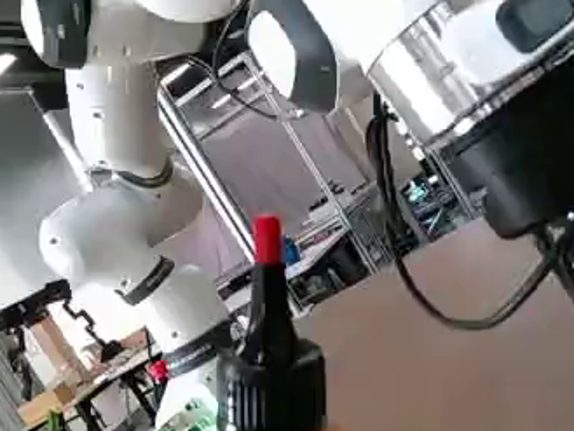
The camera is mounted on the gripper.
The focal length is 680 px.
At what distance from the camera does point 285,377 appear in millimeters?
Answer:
Close to 126 millimetres.
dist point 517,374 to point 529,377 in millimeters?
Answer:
Approximately 22 millimetres.
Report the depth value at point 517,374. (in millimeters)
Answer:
606 millimetres, roughly.
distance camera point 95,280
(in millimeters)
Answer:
Its depth is about 872 millimetres.
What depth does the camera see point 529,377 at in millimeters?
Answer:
Close to 584 millimetres.
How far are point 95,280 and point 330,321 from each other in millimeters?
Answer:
roughly 546 millimetres
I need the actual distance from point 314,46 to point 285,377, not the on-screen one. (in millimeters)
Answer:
approx 252 millimetres
